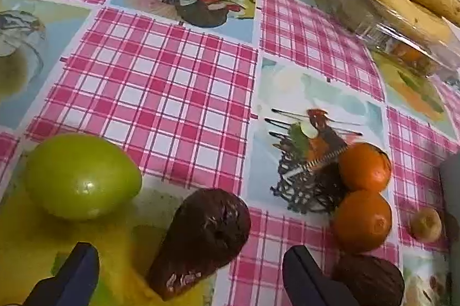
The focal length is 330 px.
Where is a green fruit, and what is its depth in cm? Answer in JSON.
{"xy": [82, 177], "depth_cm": 12.9}
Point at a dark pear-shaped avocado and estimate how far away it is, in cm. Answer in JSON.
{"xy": [204, 238], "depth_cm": 13.3}
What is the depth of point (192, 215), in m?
0.14
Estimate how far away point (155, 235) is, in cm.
15.6
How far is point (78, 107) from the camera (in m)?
0.18
